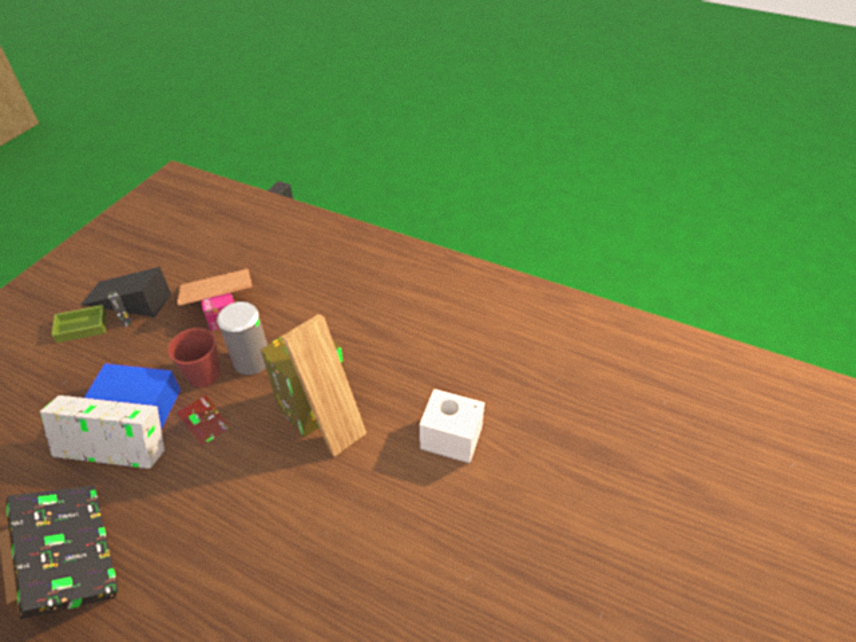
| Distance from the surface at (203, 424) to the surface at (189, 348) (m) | 0.141 |
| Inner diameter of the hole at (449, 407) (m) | 0.032 |
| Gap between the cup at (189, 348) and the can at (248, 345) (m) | 0.013 |
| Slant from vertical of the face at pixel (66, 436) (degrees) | 21 |
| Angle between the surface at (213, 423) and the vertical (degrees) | 90 |
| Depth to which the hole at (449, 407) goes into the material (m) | 0.033 |
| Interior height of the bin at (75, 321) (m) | 0.018 |
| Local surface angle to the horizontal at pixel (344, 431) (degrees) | 72 |
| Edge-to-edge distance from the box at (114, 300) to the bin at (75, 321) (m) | 0.026 |
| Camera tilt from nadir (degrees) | 43 |
